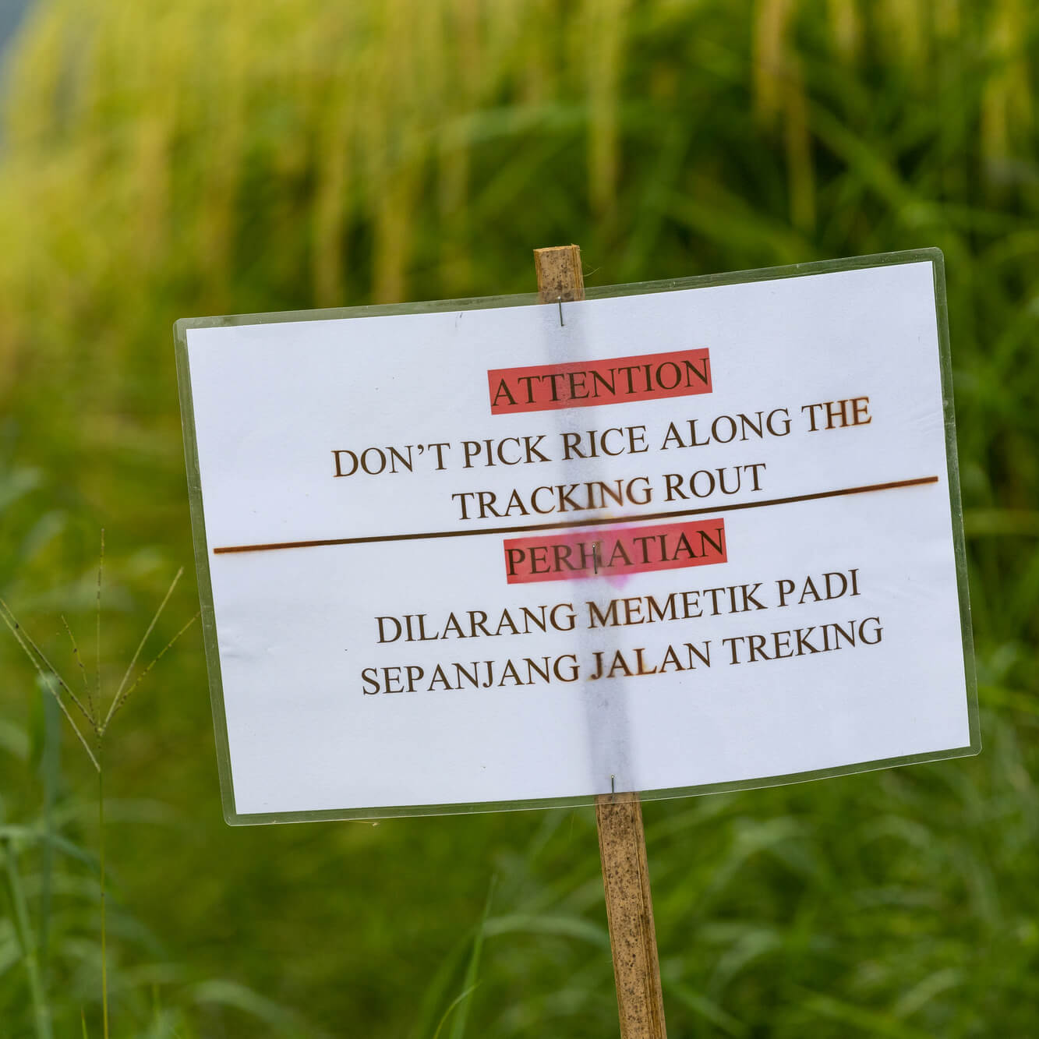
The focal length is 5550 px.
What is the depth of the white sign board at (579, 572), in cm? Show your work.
Edges: (200, 582), (957, 506)
Actual span: about 31.9 cm
Apparent span = sqrt((957 - 200)^2 + (582 - 506)^2) = 761 px
Depth = focal length * actual span / apparent span = 5550 * 31.9 / 761 = 232.6 cm
